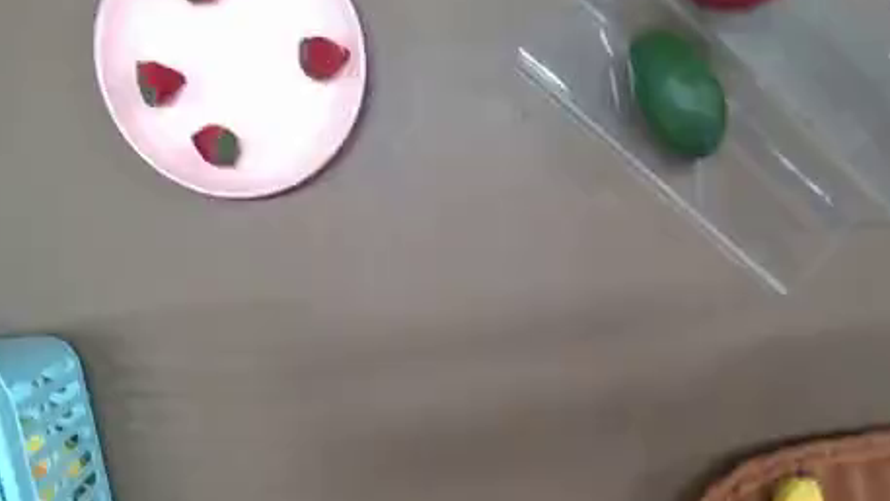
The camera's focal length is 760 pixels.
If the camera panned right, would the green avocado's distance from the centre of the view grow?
no
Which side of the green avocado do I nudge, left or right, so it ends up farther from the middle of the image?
left
